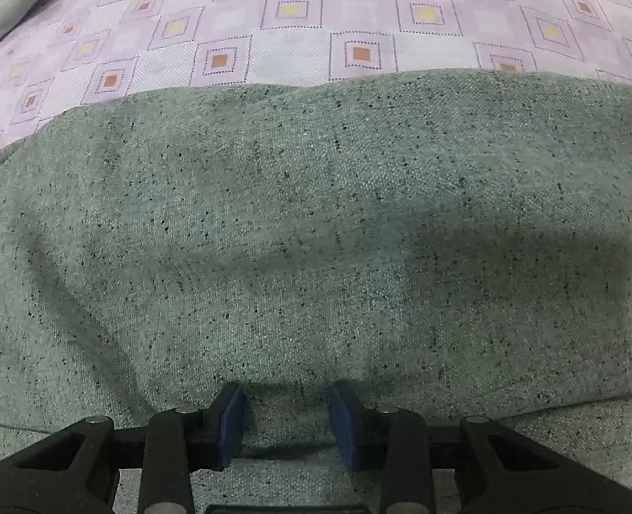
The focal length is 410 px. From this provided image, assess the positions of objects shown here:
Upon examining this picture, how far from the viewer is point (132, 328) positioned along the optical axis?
14.3cm

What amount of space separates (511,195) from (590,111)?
6.2 cm

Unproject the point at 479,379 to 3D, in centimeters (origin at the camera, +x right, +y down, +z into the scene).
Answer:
(5.2, 3.7, 12.2)

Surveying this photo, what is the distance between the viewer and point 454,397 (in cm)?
12.2

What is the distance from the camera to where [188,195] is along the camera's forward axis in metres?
0.145

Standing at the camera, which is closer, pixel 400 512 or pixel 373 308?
pixel 400 512

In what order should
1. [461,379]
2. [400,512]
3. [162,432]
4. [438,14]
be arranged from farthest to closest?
[438,14] > [461,379] > [162,432] > [400,512]

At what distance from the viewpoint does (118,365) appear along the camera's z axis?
0.141 metres

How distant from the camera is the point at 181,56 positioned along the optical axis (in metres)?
0.200

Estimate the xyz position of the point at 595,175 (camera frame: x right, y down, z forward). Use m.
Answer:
(0.103, -0.033, 0.128)

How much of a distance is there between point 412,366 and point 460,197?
0.183ft

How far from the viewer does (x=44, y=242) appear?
15.4cm

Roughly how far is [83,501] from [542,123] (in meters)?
0.176

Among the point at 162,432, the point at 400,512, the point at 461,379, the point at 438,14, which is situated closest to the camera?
the point at 400,512

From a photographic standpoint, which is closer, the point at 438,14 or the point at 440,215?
the point at 440,215

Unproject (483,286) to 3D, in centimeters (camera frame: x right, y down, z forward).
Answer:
(5.4, 0.8, 12.7)

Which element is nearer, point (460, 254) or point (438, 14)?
point (460, 254)

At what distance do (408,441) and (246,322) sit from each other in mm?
69

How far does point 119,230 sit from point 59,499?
0.111m

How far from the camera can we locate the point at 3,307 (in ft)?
0.493

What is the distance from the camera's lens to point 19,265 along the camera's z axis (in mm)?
153

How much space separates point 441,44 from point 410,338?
13.7cm

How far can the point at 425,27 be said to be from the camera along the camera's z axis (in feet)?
0.583
